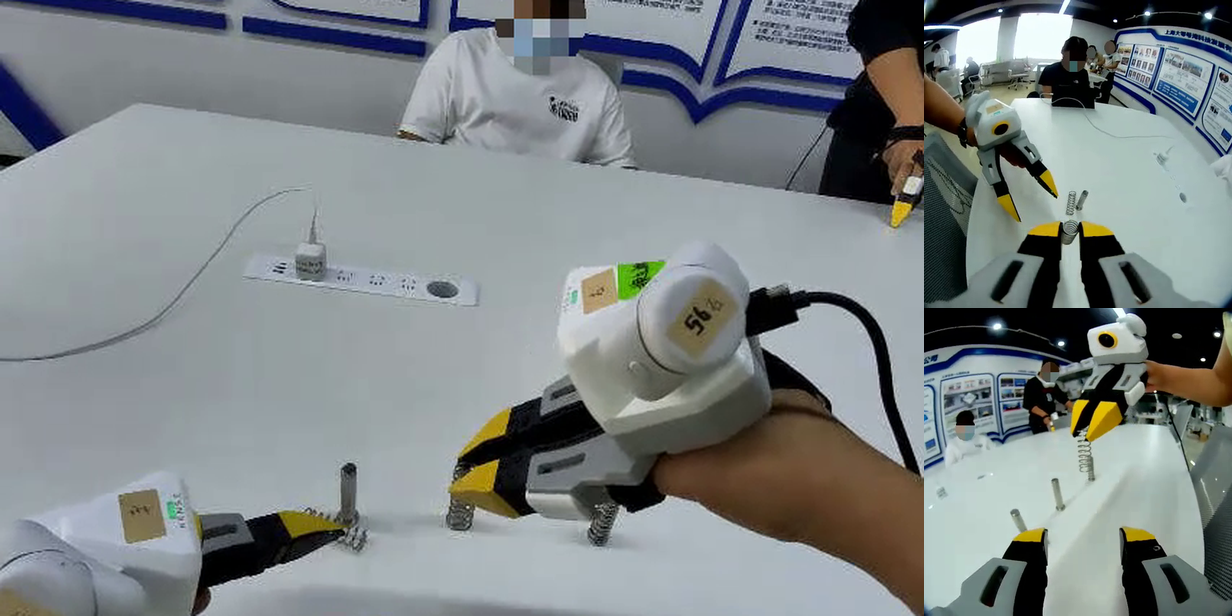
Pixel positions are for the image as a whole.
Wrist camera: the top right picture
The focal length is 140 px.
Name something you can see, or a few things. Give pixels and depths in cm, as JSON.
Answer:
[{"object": "spring", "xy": [1069, 233], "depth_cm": 10.7}]

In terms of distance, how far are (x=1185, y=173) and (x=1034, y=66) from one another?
4572 millimetres

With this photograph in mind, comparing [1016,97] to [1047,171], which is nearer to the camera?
[1047,171]

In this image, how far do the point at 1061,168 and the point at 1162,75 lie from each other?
9.480 ft

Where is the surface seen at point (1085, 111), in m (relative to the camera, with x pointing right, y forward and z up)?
(0.039, 0.661, 0.216)

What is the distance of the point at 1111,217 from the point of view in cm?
26.4

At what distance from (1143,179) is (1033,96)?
1.256 meters

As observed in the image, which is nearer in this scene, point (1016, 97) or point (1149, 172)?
point (1149, 172)

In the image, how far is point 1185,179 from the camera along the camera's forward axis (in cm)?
41.5

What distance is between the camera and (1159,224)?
0.851 ft

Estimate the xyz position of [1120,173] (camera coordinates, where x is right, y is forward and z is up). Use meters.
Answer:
(0.121, 0.371, -0.055)

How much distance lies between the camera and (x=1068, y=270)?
16.6 cm

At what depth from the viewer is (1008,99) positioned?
2.564 meters

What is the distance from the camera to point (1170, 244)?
217 mm

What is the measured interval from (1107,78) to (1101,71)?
190 millimetres

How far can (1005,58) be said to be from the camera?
9.771ft

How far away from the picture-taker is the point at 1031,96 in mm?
1223
